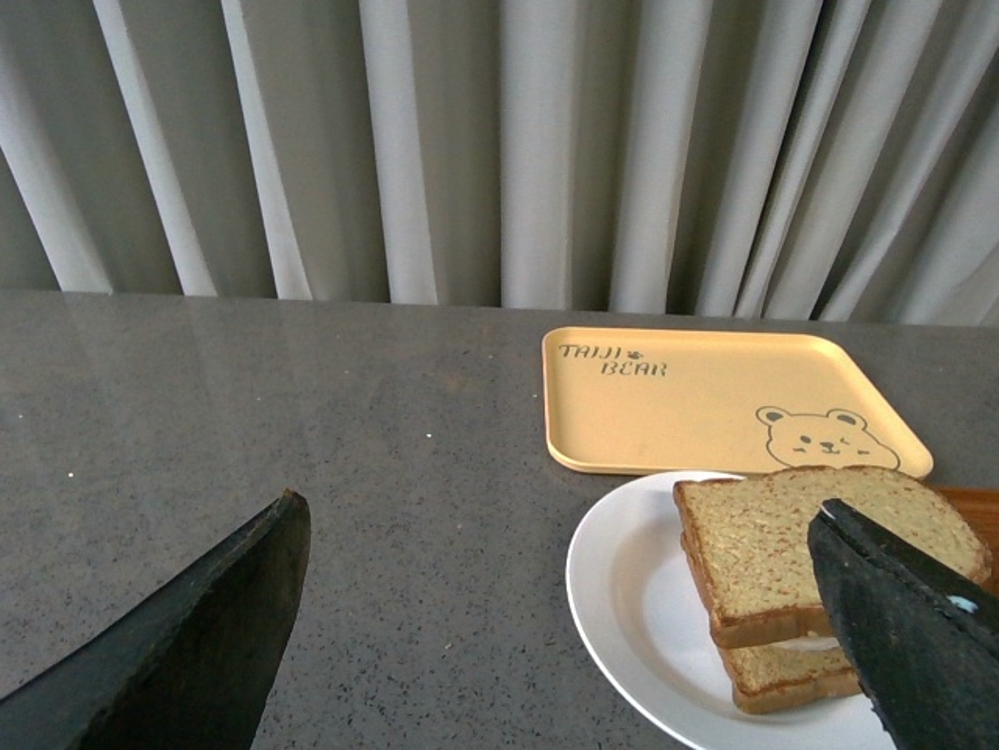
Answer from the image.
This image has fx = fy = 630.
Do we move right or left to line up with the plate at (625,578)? Right.
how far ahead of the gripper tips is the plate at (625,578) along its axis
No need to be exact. About 8 in.
